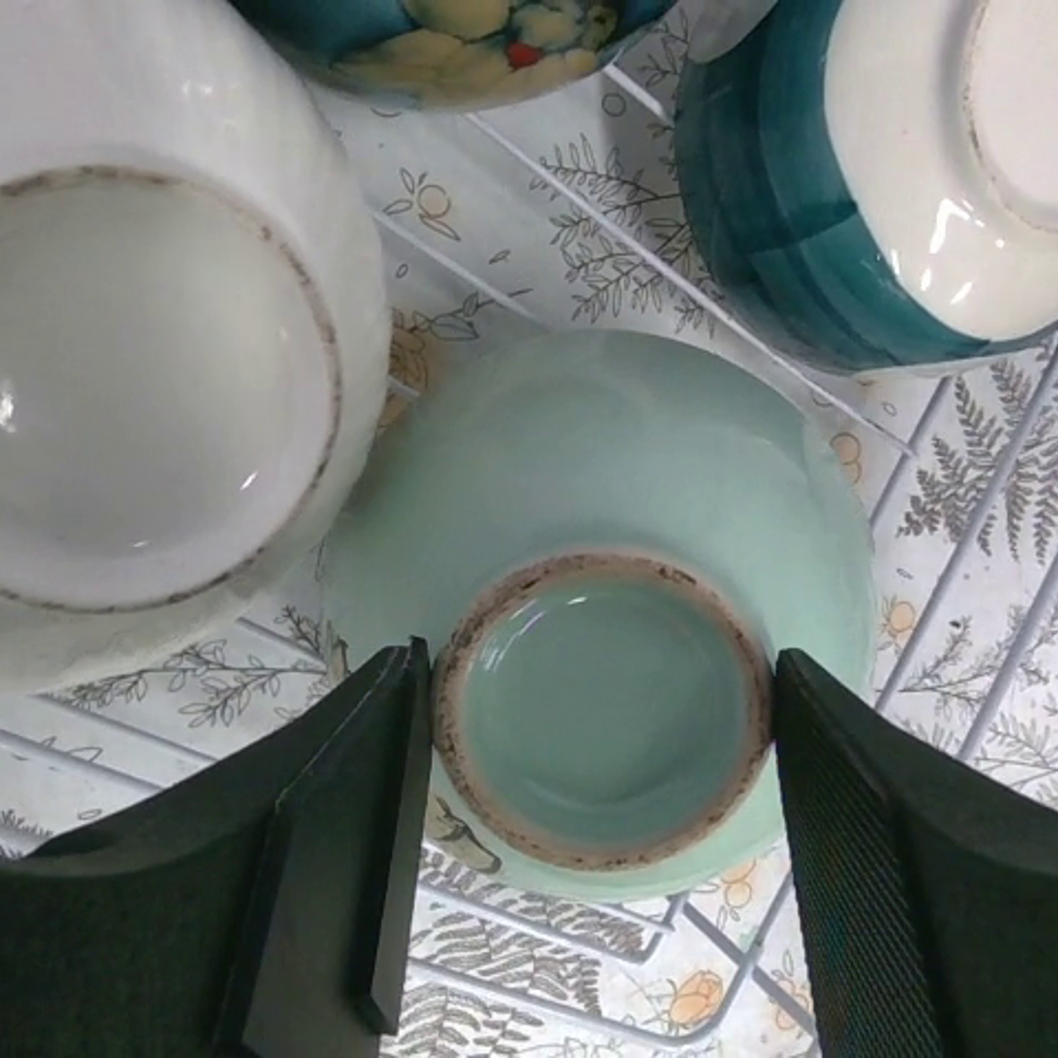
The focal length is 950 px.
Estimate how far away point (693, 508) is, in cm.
15.1
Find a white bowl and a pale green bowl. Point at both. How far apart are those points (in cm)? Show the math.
White bowl: pixel (36, 320), depth ≈ 10.1 cm
Pale green bowl: pixel (600, 523), depth ≈ 14.7 cm
Offset in the image plane ≈ 6.4 cm
Depth offset = 14.7 - 10.1 = 4.6 cm
Total distance = √(offset in the image plane² + depth offset²) = √(6.4² + 4.6²) = 7.9 cm
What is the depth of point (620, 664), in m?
0.143
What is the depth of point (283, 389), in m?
0.122
